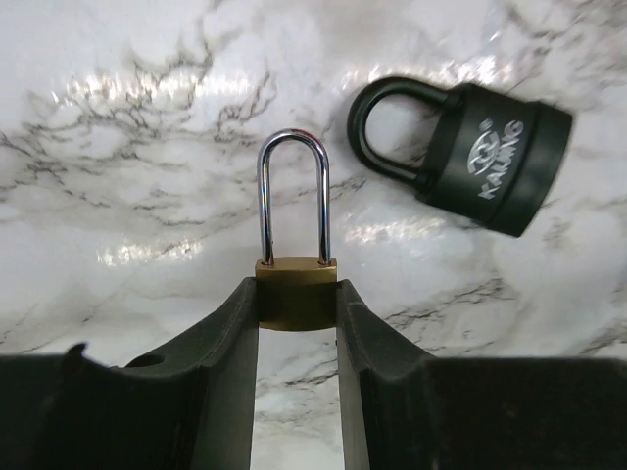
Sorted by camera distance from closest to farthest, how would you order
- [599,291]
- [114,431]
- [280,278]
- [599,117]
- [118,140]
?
[114,431] < [280,278] < [118,140] < [599,117] < [599,291]

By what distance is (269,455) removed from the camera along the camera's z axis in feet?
0.233

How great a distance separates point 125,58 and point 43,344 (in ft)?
0.441

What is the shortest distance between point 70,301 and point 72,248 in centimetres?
2.6

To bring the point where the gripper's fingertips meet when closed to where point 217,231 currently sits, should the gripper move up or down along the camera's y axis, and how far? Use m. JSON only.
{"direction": "up", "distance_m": 0.022}

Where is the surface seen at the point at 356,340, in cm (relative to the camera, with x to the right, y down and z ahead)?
(0.9, 2.2, 8.5)

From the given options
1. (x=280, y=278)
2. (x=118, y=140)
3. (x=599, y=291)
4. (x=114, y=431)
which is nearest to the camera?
(x=114, y=431)

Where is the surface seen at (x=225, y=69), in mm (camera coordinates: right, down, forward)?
(-37, -70, 155)

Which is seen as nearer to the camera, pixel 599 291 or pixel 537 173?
pixel 537 173

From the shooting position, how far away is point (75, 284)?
172 millimetres

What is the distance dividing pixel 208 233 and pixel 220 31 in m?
0.084

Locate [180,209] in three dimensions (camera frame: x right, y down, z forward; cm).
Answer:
(-6.0, -1.4, 16.9)

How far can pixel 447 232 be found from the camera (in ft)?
0.621

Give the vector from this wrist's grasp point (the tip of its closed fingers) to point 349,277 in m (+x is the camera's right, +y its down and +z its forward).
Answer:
(0.023, 0.000, 0.040)

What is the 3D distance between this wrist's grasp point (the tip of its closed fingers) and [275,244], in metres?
0.036

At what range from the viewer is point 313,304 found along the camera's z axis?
0.114 m

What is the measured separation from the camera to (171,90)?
0.155m

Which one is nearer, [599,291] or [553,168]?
[553,168]

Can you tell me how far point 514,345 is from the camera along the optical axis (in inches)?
8.44

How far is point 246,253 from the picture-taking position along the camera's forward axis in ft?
0.585

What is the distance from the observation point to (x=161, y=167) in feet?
0.534

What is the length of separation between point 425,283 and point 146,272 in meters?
0.135

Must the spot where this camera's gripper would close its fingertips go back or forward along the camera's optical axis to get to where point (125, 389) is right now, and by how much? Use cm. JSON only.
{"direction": "back", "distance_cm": 11.7}

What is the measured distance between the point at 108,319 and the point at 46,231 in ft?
0.156

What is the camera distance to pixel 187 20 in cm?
14.9

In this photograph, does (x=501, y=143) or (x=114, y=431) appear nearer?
(x=114, y=431)

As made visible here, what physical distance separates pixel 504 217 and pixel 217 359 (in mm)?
136
